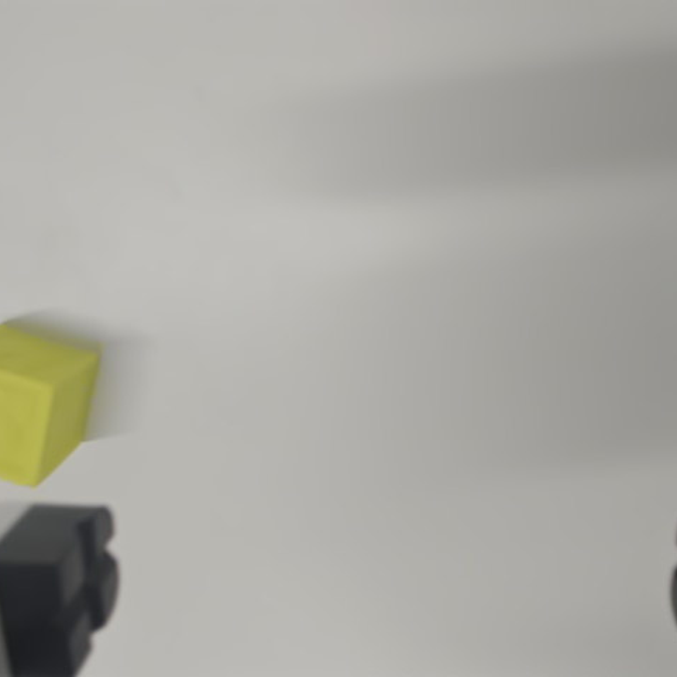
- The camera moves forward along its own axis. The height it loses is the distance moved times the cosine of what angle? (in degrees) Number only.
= 15
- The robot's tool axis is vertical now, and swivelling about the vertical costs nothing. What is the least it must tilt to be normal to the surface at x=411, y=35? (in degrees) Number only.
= 0
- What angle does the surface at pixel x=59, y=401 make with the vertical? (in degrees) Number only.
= 1
